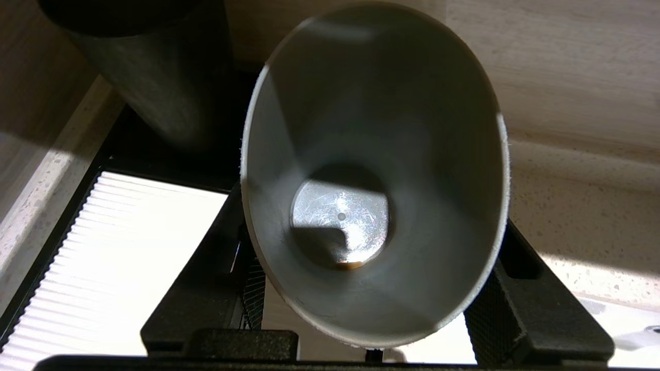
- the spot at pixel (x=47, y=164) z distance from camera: 253 millimetres
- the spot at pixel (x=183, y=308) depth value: 76 millimetres
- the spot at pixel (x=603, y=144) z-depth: 267 millimetres
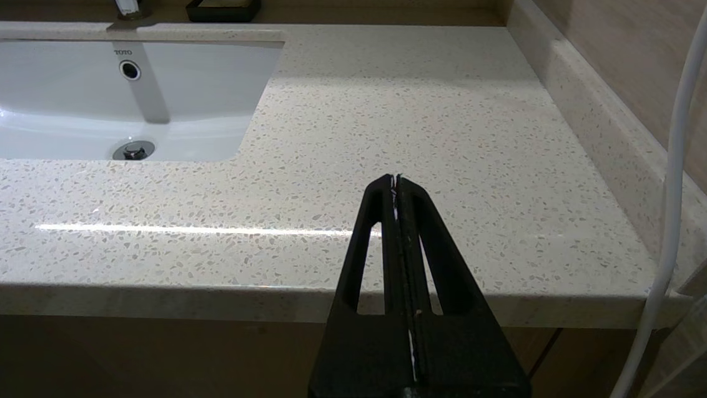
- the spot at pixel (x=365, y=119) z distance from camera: 318 millimetres
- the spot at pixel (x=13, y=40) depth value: 451 millimetres
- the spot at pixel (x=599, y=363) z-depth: 247 millimetres
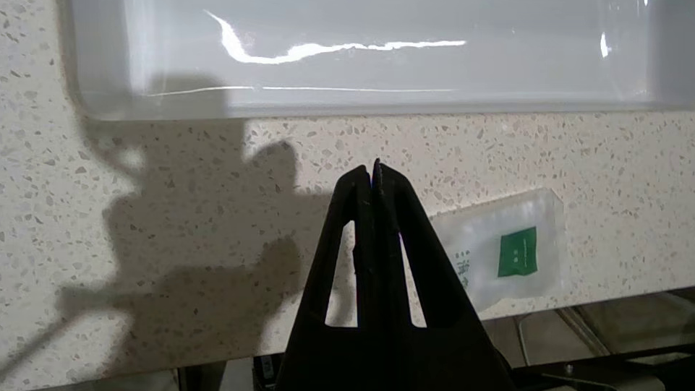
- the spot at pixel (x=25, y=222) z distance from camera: 226 millimetres
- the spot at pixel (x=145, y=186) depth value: 239 millimetres
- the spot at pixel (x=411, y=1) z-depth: 371 millimetres
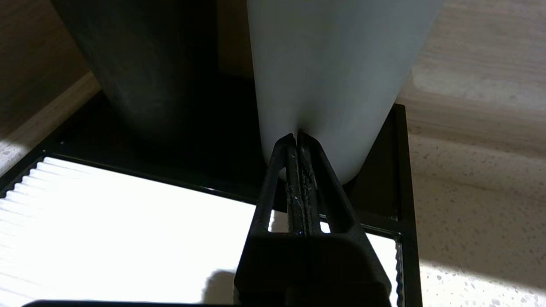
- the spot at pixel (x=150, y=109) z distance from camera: 144 millimetres
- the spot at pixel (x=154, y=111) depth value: 145 millimetres
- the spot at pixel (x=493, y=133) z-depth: 207 millimetres
